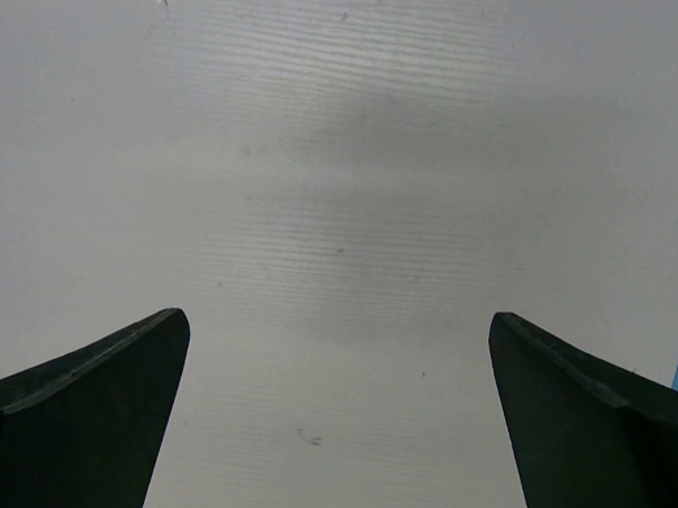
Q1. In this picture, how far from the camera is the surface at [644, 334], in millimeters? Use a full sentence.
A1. From the lens, the surface at [644, 334] is about 292 millimeters away.

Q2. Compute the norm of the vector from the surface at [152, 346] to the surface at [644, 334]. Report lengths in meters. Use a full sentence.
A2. The actual distance between the surface at [152, 346] and the surface at [644, 334] is close to 0.282 meters.

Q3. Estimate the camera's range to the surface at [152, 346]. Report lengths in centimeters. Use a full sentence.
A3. The depth of the surface at [152, 346] is 12.6 centimeters.

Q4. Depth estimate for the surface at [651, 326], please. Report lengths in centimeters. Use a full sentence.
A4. The z-distance from the camera to the surface at [651, 326] is 29.1 centimeters.

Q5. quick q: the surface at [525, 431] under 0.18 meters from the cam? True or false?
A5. True

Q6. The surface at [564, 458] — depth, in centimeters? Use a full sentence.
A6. The surface at [564, 458] appears at a camera distance of 9.4 centimeters.

